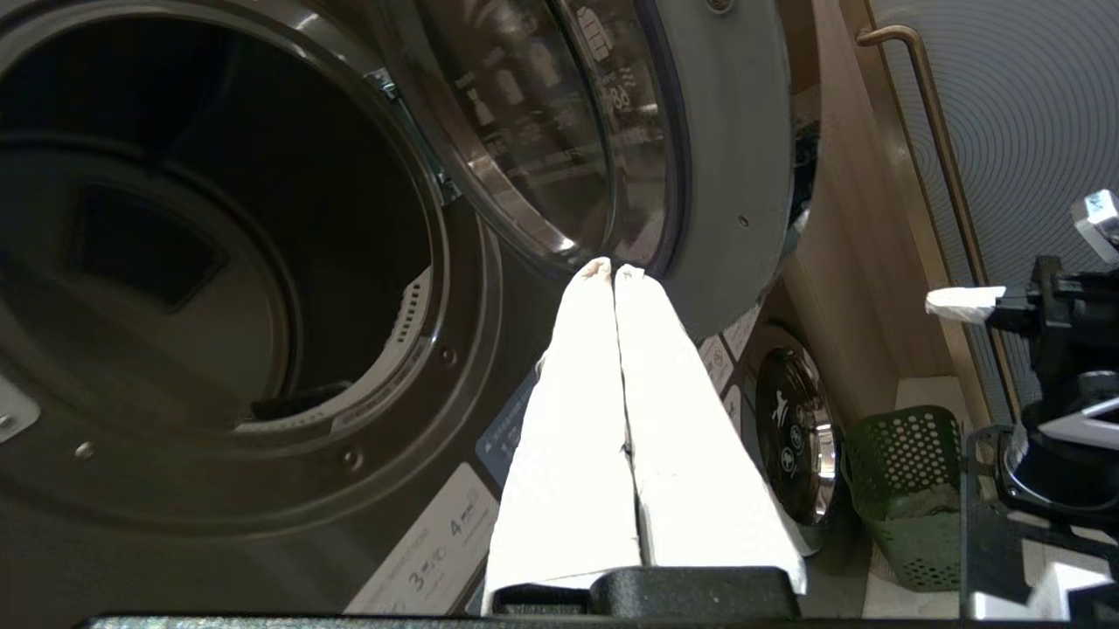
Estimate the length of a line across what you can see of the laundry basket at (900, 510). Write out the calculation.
Actual size ≈ 45.2 cm
Opposite edges: (900, 410), (900, 583)
Apparent size = 583 - 410 = 173 px
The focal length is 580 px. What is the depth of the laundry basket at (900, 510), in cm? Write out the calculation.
Depth = focal length * actual size / apparent size = 580 * 45.2 / 173 = 151.5 cm
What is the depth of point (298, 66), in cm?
58.0
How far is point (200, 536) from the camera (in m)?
0.44
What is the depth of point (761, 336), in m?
1.30
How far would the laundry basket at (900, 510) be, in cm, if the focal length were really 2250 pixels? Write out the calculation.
Depth = focal length * actual size / apparent size = 2250 * 45.2 / 173 = 587.9 cm
